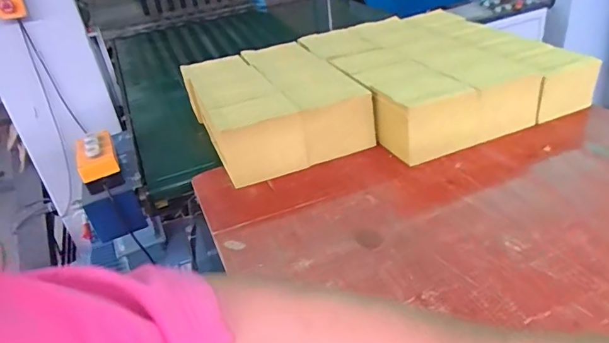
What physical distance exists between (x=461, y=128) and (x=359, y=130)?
20.8cm

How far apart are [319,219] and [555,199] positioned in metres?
0.40

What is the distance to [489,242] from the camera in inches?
27.44

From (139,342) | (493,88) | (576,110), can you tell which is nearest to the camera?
(139,342)

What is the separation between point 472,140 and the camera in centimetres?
96.3

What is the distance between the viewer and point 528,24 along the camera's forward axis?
2.28m

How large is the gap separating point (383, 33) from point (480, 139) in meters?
0.47

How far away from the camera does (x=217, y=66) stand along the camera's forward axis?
1.19 m

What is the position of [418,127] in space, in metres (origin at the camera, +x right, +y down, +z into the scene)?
(0.223, -0.086, 0.899)

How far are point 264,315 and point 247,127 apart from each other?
66.0cm

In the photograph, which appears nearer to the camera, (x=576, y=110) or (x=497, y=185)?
(x=497, y=185)

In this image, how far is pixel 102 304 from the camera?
216mm

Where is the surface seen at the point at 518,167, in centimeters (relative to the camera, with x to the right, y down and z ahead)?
(41.5, -0.8, 89.3)

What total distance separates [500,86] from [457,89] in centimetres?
9.3

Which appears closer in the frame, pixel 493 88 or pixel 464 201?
pixel 464 201

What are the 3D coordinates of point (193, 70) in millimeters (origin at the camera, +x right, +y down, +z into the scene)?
(-286, -261, 1190)

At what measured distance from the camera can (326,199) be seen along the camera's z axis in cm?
83.8

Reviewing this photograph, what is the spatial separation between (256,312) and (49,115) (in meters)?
1.33

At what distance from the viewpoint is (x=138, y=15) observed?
1915 mm

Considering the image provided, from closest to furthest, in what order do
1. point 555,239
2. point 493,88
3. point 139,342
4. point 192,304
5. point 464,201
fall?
point 139,342 < point 192,304 < point 555,239 < point 464,201 < point 493,88

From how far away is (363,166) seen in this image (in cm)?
93.8

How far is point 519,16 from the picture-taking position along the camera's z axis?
227.5 centimetres

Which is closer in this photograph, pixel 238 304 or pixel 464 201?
pixel 238 304
